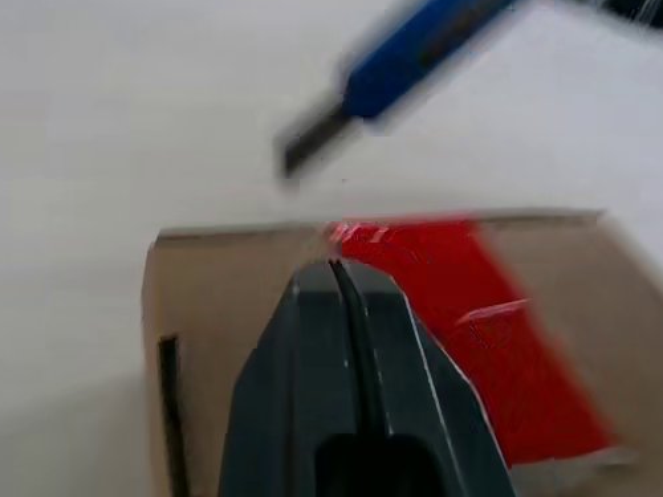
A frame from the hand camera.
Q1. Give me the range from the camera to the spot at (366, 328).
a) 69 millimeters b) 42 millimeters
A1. a

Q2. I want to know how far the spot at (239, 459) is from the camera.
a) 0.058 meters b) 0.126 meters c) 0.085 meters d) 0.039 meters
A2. a

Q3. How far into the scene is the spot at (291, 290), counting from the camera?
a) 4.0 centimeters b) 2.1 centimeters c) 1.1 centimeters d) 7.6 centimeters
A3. d

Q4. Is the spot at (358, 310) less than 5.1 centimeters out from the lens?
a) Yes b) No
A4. b

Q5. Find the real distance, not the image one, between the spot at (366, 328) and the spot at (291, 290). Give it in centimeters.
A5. 1.3 centimeters

